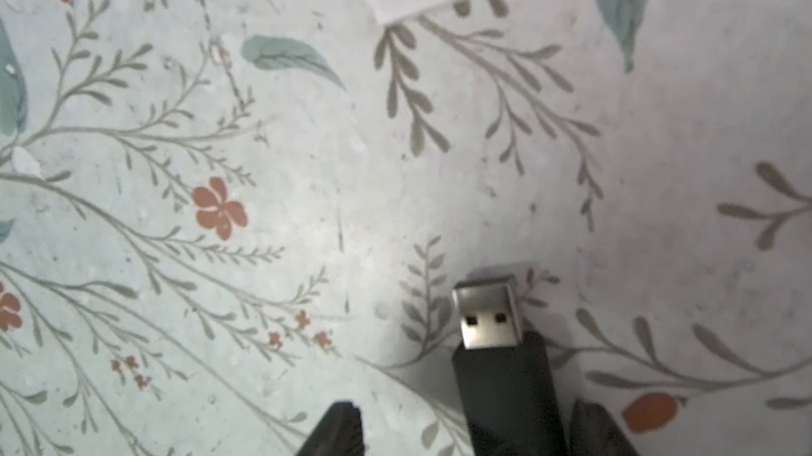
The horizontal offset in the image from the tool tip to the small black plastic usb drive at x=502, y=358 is 0.007 m to the right.
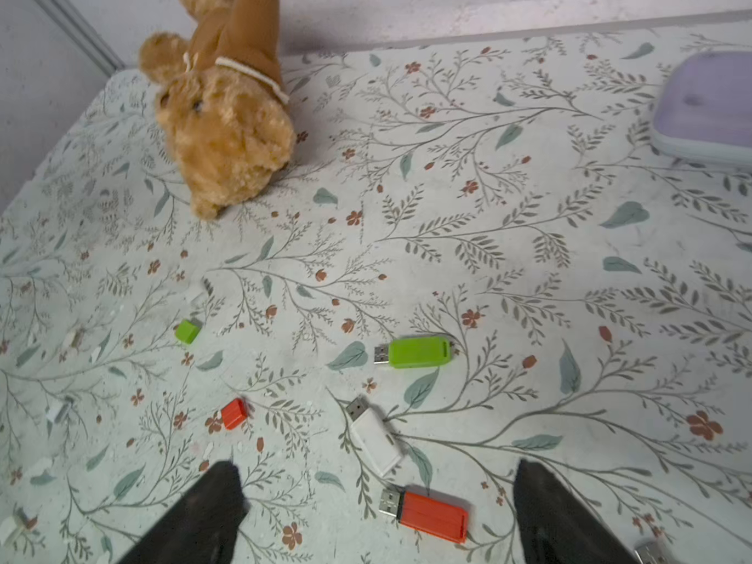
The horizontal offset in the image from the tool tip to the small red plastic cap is 0.115 m to the left.
